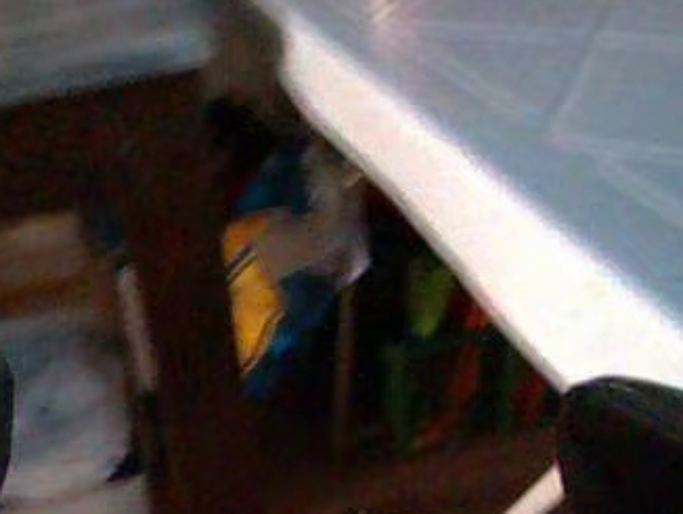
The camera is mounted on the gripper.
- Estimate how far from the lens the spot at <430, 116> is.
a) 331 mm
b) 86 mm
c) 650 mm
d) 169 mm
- a
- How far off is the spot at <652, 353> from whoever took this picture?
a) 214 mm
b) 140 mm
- a
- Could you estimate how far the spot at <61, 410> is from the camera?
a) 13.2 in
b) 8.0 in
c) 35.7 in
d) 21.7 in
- c
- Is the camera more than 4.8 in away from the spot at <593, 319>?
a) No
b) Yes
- b
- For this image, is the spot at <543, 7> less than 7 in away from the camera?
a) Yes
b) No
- b
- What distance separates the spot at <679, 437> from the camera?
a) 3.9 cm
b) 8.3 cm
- b
